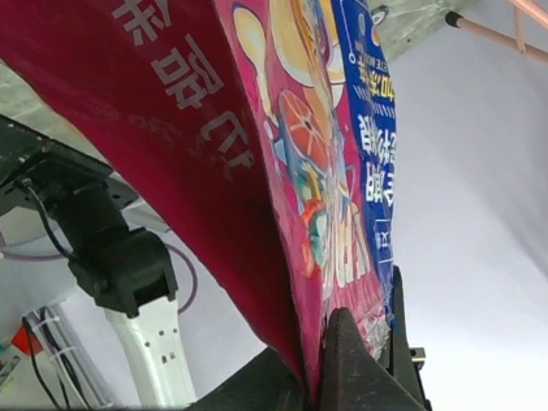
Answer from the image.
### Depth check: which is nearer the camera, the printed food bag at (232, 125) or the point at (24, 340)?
The printed food bag at (232, 125)

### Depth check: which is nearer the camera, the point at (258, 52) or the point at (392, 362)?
The point at (258, 52)

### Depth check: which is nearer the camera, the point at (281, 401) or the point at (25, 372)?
The point at (281, 401)

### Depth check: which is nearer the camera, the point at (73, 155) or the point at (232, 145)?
The point at (232, 145)

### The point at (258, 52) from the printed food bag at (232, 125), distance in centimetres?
About 1.6 cm

